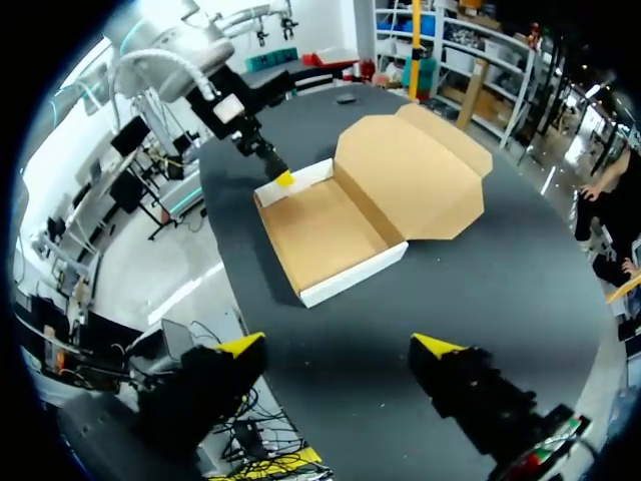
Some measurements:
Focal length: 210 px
Along the camera's optical axis, how much farther is the spot at column 245, row 267 than the spot at column 347, row 352? Reply in plain English.

Around 6.6 cm, I think.

For this image, determine the depth of the box at column 337, row 234. Reply in plain English.

Approximately 30.7 cm.

Which is closer to where the photo was taken from, the spot at column 426, row 131 or the spot at column 158, row 227? Reply in plain English.

The spot at column 426, row 131 is closest.

